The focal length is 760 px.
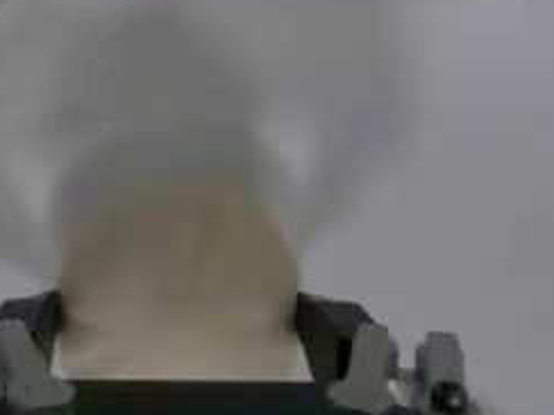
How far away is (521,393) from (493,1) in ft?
0.44

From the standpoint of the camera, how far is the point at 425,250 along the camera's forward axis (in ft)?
0.88

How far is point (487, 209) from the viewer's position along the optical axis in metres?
0.27

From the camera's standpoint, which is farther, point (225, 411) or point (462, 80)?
point (462, 80)

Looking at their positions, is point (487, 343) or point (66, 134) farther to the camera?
point (487, 343)

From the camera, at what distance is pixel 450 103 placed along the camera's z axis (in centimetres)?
26.7

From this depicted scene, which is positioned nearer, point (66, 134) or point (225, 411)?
point (225, 411)

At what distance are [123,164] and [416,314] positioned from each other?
0.365ft

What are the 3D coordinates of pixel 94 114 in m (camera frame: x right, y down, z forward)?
(-0.058, -0.029, 0.230)

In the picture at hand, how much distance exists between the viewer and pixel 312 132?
254mm

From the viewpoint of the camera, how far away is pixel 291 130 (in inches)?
9.93

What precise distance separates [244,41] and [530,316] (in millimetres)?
136

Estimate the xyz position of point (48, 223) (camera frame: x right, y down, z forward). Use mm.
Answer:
(-72, 5, 230)

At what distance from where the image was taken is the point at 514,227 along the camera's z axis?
0.28m

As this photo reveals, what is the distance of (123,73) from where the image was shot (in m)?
0.23

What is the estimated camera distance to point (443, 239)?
0.888 ft

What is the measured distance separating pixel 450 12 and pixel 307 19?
0.05 meters
